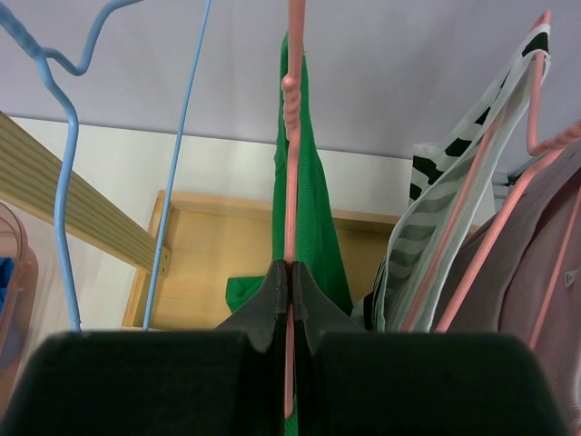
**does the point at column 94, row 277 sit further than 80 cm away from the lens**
no

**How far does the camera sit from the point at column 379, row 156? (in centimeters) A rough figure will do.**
70 cm, roughly.

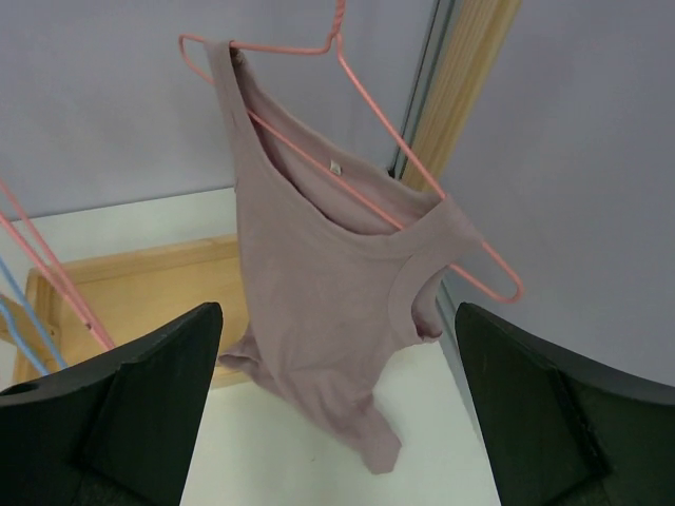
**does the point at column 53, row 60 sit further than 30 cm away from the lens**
yes

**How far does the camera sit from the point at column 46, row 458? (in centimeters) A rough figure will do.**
6 cm, roughly.

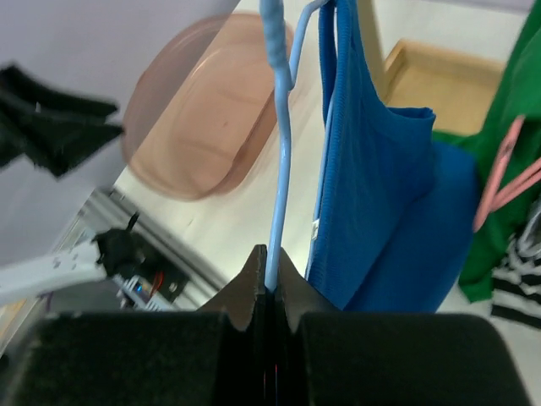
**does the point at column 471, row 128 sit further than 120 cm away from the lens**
no

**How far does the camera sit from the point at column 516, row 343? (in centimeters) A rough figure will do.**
46 cm, roughly.

